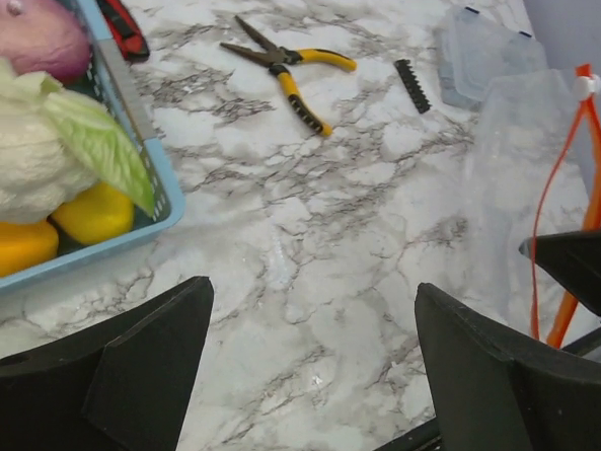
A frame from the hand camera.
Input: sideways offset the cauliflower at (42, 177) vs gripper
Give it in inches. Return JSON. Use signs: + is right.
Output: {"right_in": -6}
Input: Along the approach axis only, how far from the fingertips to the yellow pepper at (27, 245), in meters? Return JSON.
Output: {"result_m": 0.08}
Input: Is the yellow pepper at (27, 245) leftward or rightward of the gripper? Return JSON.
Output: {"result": "left"}
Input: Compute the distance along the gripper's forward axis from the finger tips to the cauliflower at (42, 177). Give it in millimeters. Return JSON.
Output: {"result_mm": 76}
